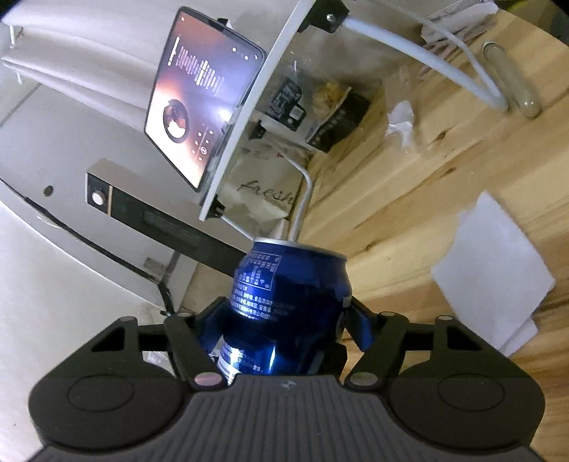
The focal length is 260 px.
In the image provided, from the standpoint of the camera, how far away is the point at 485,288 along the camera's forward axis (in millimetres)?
143

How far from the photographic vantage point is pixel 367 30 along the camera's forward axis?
147 mm

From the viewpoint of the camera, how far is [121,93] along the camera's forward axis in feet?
2.10

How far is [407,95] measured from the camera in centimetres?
33.3

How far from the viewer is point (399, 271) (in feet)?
0.80

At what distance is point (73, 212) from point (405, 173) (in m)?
0.91

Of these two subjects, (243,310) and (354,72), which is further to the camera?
(354,72)

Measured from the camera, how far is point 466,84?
14.9cm

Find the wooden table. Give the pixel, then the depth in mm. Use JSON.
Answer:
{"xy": [408, 198], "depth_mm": 279}

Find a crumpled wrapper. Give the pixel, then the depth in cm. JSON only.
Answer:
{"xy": [399, 120], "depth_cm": 32.5}

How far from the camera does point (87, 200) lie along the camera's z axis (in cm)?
55.4

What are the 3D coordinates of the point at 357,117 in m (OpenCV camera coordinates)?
(0.164, -0.285, 0.544)

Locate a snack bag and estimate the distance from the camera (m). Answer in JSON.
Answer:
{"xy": [338, 117], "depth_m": 0.557}

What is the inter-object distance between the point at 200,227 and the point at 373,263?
0.44 meters

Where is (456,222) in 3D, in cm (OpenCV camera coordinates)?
(15.0, -1.7, 19.8)

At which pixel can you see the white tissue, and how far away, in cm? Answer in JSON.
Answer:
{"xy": [494, 263], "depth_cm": 14.3}

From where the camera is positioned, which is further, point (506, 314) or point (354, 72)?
point (354, 72)

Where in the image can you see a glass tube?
(508,78)

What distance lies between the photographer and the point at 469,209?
0.612 ft

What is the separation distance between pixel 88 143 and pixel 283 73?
744mm

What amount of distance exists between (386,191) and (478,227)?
179 mm
